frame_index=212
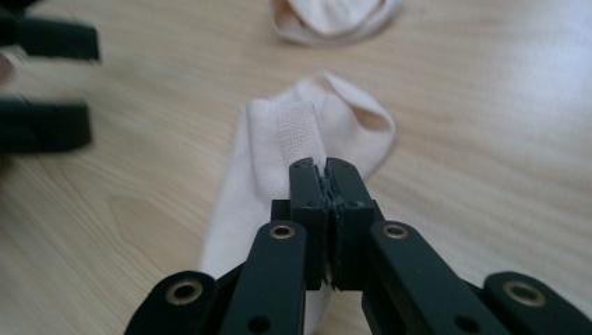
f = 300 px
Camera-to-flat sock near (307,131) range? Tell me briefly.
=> Estimated at 10.4 centimeters.
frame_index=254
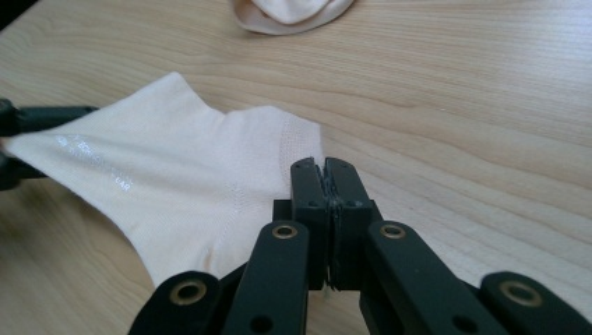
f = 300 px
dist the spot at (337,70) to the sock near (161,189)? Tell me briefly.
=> Around 12.2 centimeters.
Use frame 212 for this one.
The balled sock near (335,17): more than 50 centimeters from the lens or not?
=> no
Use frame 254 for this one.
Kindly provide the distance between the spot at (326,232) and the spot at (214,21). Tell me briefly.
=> Around 22.4 centimeters, point to point.
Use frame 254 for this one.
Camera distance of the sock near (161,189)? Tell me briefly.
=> The camera is 10.4 centimeters from the sock near (161,189).
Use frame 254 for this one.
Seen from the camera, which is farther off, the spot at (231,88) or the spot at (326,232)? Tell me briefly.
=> The more distant is the spot at (231,88).
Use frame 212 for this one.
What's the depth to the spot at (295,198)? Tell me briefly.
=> Around 7.8 centimeters.
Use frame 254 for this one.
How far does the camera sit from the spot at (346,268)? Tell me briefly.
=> It's roughly 7.8 centimeters from the lens.
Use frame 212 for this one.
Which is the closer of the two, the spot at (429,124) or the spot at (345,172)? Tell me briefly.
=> It looks like the spot at (345,172) is nearer.
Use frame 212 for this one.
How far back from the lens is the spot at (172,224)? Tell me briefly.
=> It's about 15.7 centimeters away.
